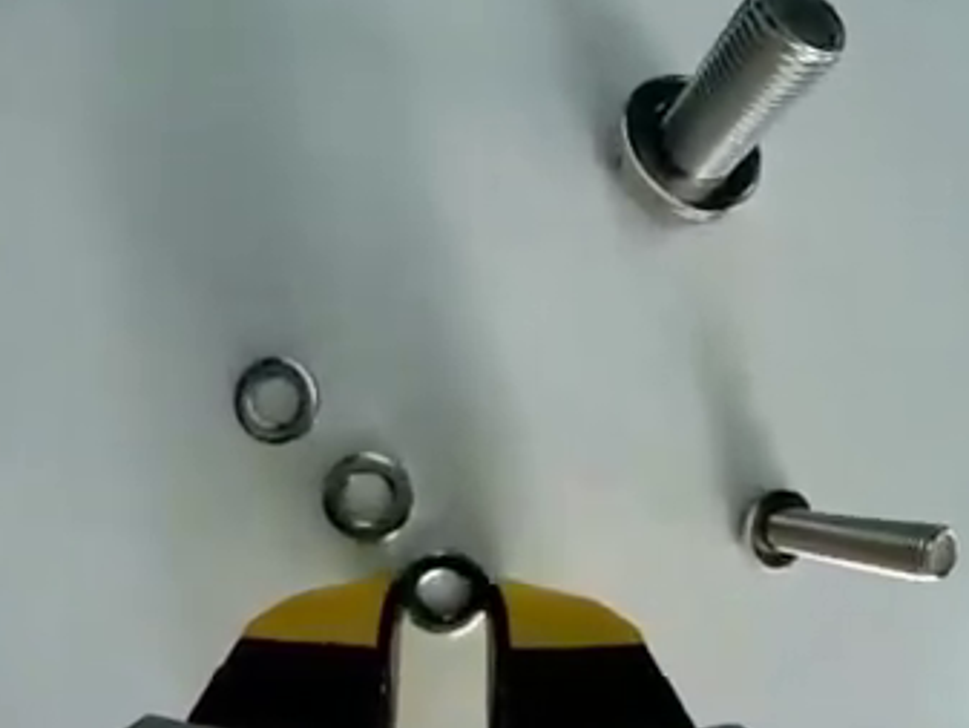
[request] For this image, determine the depth of the large bolt at pixel (x=694, y=133). Report lengths in cm. A rough figure will do.
[reply] 11
[request] What's the small washer at pixel (x=360, y=473)'s width in cm? A rough figure will do.
[reply] 2
[request] Checking: how far is the large bolt at pixel (x=694, y=133) from the small washer at pixel (x=360, y=473) in cm? A rough figure will do.
[reply] 10
